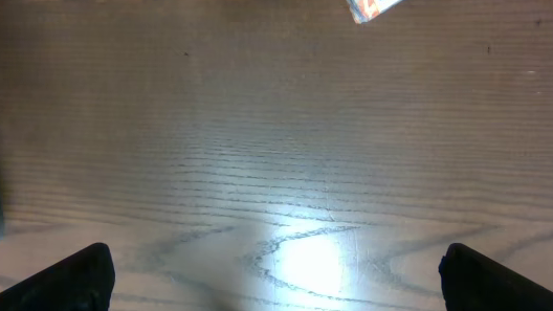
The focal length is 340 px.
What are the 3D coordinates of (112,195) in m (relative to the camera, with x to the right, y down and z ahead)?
(-0.139, 0.034, 0.287)

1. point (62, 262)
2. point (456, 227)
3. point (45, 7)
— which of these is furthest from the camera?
point (456, 227)

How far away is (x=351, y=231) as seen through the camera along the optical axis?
294mm

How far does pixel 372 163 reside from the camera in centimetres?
27.7

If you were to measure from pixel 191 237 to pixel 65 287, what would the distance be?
223mm

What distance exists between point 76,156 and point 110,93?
0.06m

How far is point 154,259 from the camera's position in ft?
0.99

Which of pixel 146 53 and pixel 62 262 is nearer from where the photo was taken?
pixel 62 262

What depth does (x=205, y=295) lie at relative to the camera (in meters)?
0.31

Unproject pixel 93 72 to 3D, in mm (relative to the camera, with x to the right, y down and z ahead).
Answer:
(-141, -64, 258)

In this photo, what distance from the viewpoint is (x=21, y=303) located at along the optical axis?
2.67 inches

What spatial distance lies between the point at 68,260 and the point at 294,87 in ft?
0.67

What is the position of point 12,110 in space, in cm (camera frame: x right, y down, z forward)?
(-21.2, -3.6, 26.7)

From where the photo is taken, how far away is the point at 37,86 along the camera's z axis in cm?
26.1

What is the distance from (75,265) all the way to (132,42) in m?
0.21

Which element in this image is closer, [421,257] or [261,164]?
[261,164]

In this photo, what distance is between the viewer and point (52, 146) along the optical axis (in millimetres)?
275

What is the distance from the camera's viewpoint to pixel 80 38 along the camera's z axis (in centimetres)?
25.1

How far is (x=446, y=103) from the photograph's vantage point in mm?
263

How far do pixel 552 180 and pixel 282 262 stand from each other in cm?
23.5

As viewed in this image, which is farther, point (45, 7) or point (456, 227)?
point (456, 227)

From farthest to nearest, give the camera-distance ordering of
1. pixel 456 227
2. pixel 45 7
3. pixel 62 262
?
1. pixel 456 227
2. pixel 45 7
3. pixel 62 262

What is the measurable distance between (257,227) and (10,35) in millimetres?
244
